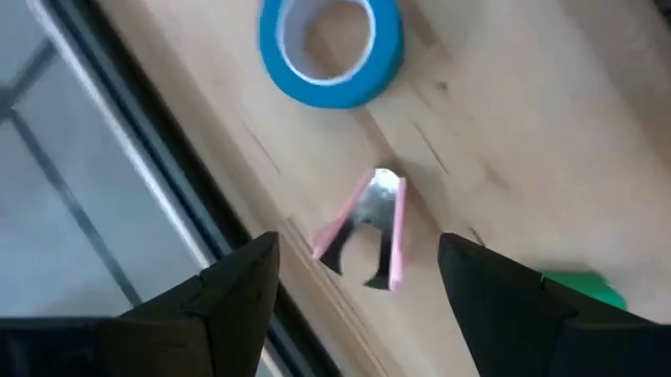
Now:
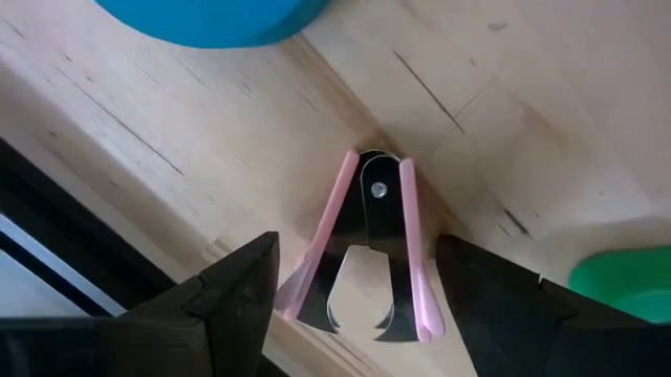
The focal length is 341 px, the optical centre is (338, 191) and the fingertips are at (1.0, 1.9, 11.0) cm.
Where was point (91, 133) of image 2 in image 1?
[236, 141]
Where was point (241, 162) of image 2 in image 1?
[314, 170]
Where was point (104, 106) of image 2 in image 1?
[248, 128]
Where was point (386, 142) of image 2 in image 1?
[395, 166]
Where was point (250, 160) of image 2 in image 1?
[319, 169]
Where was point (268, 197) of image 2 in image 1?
[325, 193]
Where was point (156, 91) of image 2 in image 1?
[279, 125]
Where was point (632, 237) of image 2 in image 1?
[552, 261]
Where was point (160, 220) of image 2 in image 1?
[258, 198]
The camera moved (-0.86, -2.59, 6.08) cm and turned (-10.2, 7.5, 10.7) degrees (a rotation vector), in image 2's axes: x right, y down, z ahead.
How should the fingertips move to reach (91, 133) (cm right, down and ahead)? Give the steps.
In image 1: (236, 141)
Lens distortion: small
Without the rotation = (236, 141) rotated by (10.2, -7.5, -10.7) degrees = (166, 99)
Shift in x = 166 − 91 = 75 px
Pixels from centre = 166 − 338 = -172 px
Depth = (focal length × move right − pixels from centre × move ahead) ÷ shift = (341 × (-0.86) − (-172) × 6.08) ÷ 75 = (-293.26 − (-1045.76)) ÷ 75 = 752.5 ÷ 75 = 10.0 cm
Right of the camera = (x − centre x) × depth ÷ focal length = (91 − 338) × 10.0 ÷ 341 = -7.2 cm
Down from the camera = (y − centre y) × depth ÷ focal length = (133 − 191) × 10.0 ÷ 341 = -1.7 cm
Offset = (right, down, depth) − fingertips = (-7.2, -1.7, 10.0) − (1.0, 1.9, 11.0) = (-8.2, -3.6, -1.0) cm
Between the fingers? no
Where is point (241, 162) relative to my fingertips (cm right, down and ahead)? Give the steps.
In image 1: (314, 170)
Lens distortion: small
Without the rotation = (314, 170) rotated by (10.2, -7.5, -10.7) degrees = (258, 116)
Shift in y = 116 − 162 = -46 px
Pixels from centre = 116 − 191 = -75 px
Depth = (focal length × move down − pixels from centre × move ahead) ÷ shift = (341 × (-2.59) − (-75) × 6.08) ÷ (-46) = (-883.19 − (-456)) ÷ (-46) = -427.19 ÷ (-46) = 9.3 cm
Right of the camera = (x − centre x) × depth ÷ focal length = (241 − 338) × 9.3 ÷ 341 = -2.6 cm
Down from the camera = (y − centre y) × depth ÷ focal length = (162 − 191) × 9.3 ÷ 341 = -0.8 cm
Offset = (right, down, depth) − fingertips = (-2.6, -0.8, 9.3) − (1.0, 1.9, 11.0) = (-3.6, -2.7, -1.7) cm
Between the fingers? no
